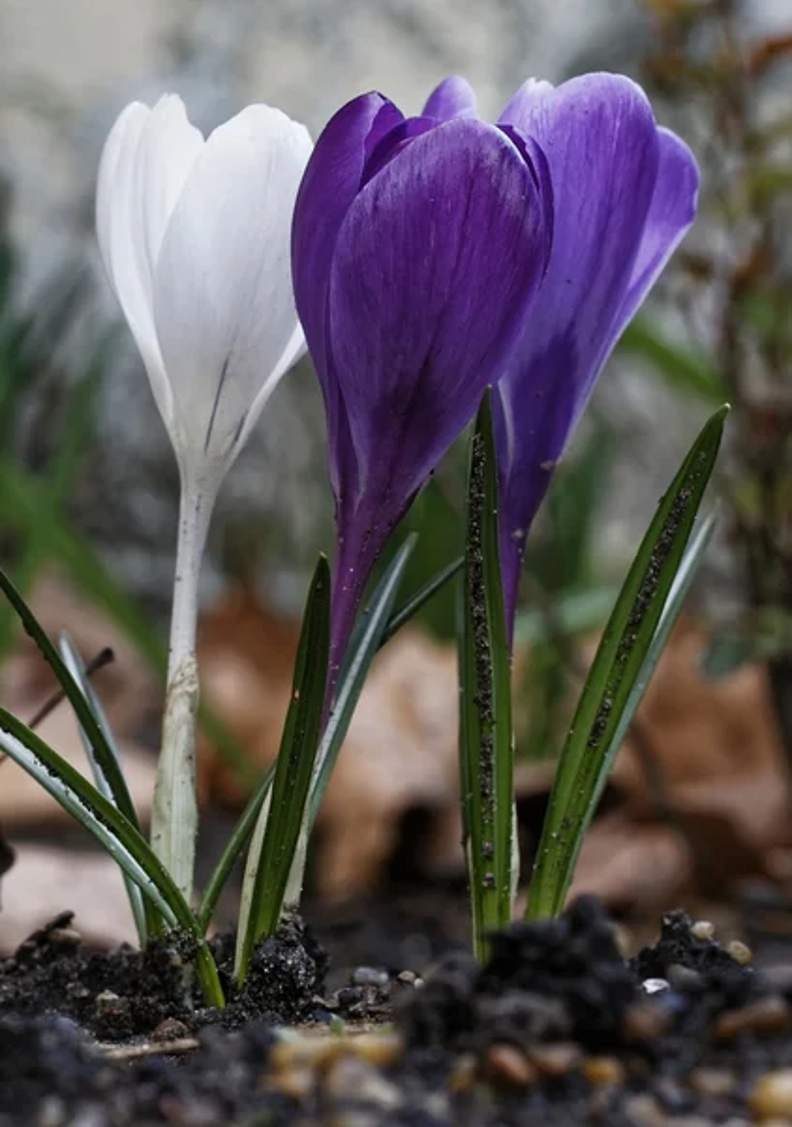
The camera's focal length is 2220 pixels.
**Question:** What is the maximum extent of the narrow grass-like leaf @ column 483, row 703, in mm?
**Answer:** 77

**Question:** Which lies at the greater depth: the small pebble @ column 361, row 1084 or the narrow grass-like leaf @ column 483, row 703?
**Answer:** narrow grass-like leaf

**Question:** How long does the white crocus flower @ column 203, row 339 measure from end to end, in mm?
**Answer:** 112

**Question:** Set the gripper width for the purple crocus flower @ column 411, row 297: how wide is it, in mm?
**Answer:** 31

**Question:** how long is the purple crocus flower @ column 411, row 297 actually, not in the image
Use mm.
**Answer:** 79

**Question:** Width of the narrow grass-like leaf @ column 483, row 703 please. Use mm.
**Answer:** 6

**Question:** How much distance separates the camera from the purple crocus flower @ column 411, row 297, in mm?
**Answer:** 287

